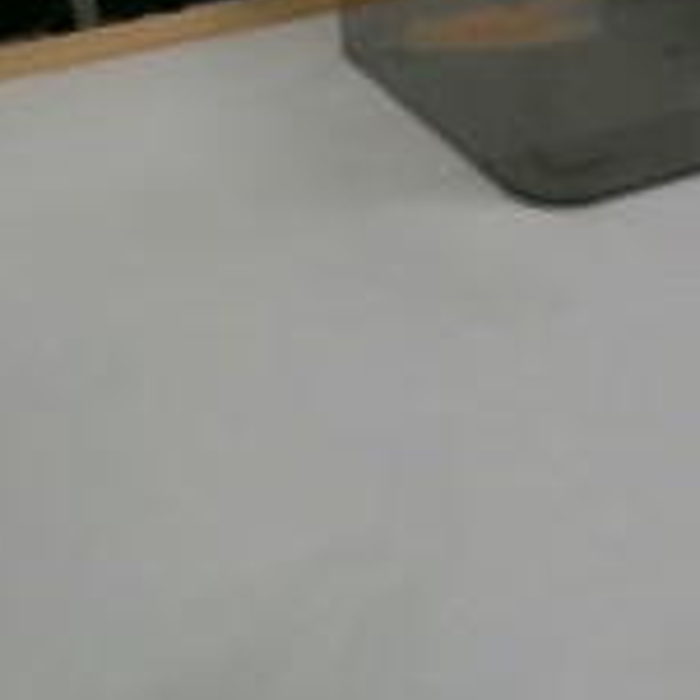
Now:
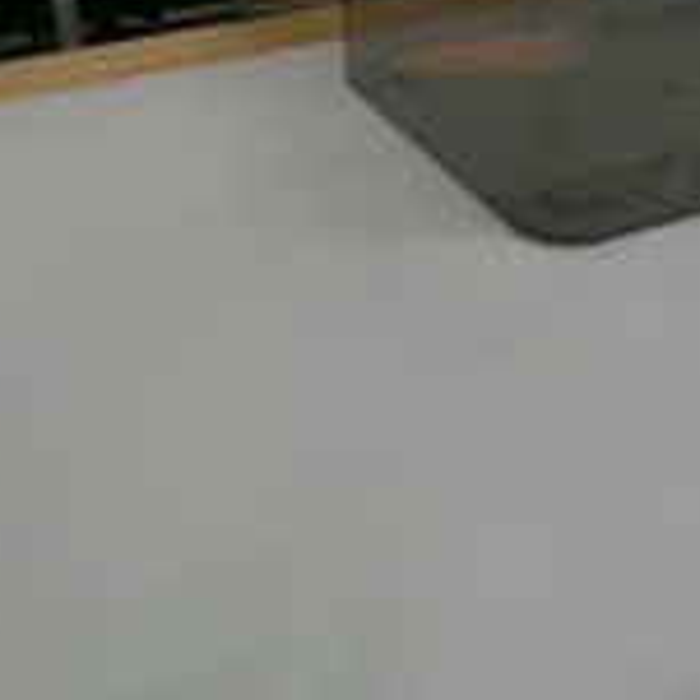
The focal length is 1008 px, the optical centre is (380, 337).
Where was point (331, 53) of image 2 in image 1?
[327, 25]
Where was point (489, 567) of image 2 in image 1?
[475, 534]
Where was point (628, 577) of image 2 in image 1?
[620, 541]
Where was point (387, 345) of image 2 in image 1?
[377, 313]
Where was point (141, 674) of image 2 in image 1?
[116, 647]
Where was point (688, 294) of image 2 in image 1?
[690, 255]
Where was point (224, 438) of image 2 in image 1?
[209, 409]
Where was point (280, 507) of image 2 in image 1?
[263, 477]
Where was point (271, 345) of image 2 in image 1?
[259, 316]
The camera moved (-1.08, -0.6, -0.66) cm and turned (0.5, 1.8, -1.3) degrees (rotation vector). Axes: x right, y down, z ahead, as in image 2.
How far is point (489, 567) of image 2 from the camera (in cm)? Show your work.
In image 1: (475, 534)
Lens distortion: small
With the camera's turn undone = (475, 534) rotated by (-0.5, -1.8, 1.3) degrees = (439, 544)
Disparity in x = 439 - 489 = -50 px
Pixels from centre = 439 - 380 = 59 px
Depth = (focal length · move right - pixels from centre · move ahead) / disparity = (1008 · (-1.08) - 59 · (-0.66)) / (-50) = (-1088.64 - (-38.94)) / (-50) = -1049.7 / (-50) = 21.0 cm
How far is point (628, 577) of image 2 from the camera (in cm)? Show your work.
In image 1: (620, 541)
Lens distortion: small
With the camera's turn undone = (620, 541) rotated by (-0.5, -1.8, 1.3) degrees = (582, 554)
Disparity in x = 582 - 628 = -46 px
Pixels from centre = 582 - 380 = 202 px
Depth = (focal length · move right - pixels from centre · move ahead) / disparity = (1008 · (-1.08) - 202 · (-0.66)) / (-46) = (-1088.64 - (-133.32)) / (-46) = -955.32 / (-46) = 20.8 cm
